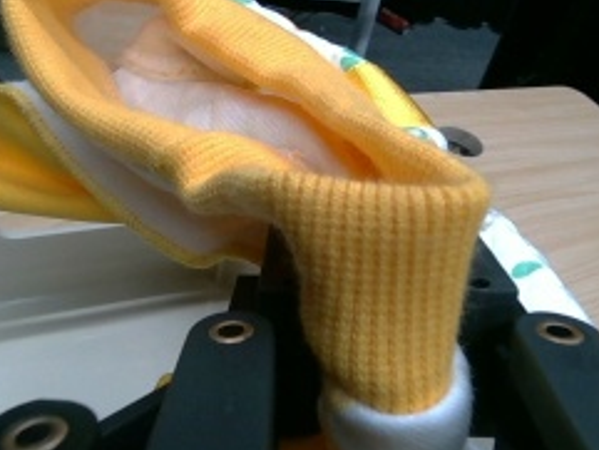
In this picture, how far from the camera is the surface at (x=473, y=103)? 1.9 feet
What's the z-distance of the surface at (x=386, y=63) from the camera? 6.4 feet
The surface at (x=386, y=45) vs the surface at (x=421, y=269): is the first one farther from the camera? yes
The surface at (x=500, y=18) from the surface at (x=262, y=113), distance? 8.7 feet
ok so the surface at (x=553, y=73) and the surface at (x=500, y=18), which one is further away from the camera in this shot the surface at (x=500, y=18)
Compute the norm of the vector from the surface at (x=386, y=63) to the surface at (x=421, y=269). 6.6 feet
